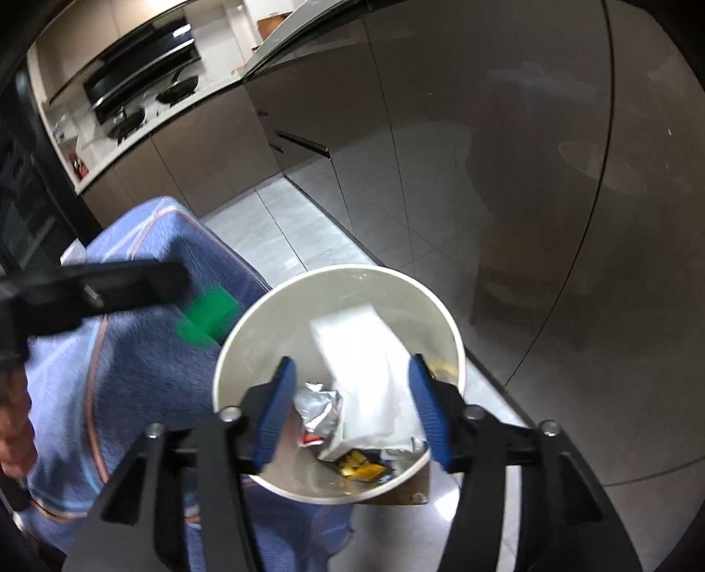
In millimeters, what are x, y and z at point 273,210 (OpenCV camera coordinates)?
(-437, -444, 1380)

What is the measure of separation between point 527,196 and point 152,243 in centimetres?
38.0

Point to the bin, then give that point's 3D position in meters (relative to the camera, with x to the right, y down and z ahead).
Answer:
(287, 321), at (-0.070, 0.030, 0.274)

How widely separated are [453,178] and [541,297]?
7.95 inches

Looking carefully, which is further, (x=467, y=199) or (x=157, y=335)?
(x=467, y=199)

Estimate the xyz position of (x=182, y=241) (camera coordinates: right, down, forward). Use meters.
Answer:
(-0.160, -0.048, 0.214)

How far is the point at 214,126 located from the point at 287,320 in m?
1.583

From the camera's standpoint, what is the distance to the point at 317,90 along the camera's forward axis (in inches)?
20.21

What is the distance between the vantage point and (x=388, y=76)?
0.303 meters

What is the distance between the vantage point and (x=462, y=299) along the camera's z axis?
1.669 ft

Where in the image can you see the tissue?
[366, 374]

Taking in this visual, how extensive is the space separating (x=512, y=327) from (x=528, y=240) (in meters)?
0.177

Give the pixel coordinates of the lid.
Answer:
[207,317]

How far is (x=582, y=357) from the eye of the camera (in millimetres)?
257

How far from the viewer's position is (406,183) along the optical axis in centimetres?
45.6

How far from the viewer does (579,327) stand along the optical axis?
0.813ft

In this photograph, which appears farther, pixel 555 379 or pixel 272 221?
pixel 272 221

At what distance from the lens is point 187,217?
254 millimetres

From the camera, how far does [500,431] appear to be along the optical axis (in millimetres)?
64

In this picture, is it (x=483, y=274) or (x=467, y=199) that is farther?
(x=483, y=274)
